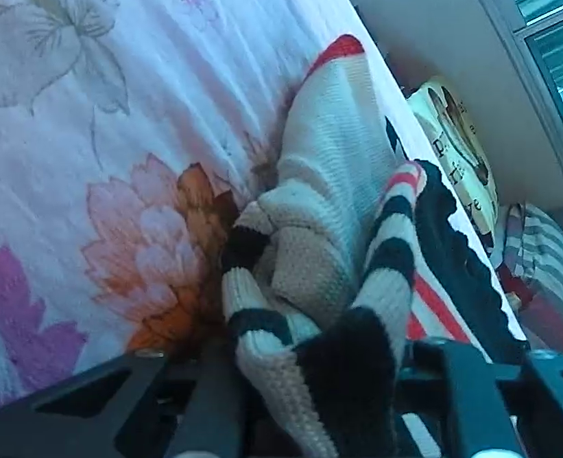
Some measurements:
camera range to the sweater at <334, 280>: 12.3 centimeters.
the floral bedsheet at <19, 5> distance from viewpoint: 10.6 centimeters.
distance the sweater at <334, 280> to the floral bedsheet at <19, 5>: 10.5 centimeters.
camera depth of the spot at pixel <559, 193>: 180.4 centimeters.
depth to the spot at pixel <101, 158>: 11.6 centimeters.
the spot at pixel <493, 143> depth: 176.4 centimeters.
